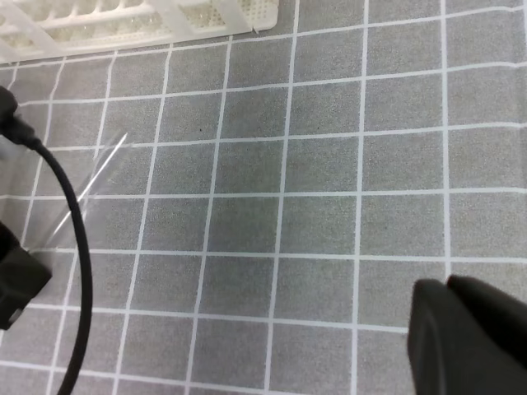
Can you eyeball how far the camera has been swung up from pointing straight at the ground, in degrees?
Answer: 26
